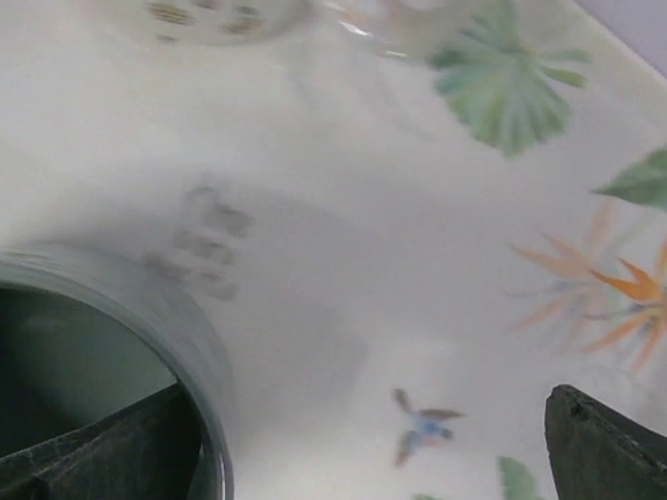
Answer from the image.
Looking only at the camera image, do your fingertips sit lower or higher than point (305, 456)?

higher

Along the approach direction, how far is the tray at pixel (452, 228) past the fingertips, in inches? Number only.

3.7

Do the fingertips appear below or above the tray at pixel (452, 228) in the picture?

below

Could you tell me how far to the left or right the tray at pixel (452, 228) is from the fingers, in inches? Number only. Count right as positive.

+1.1

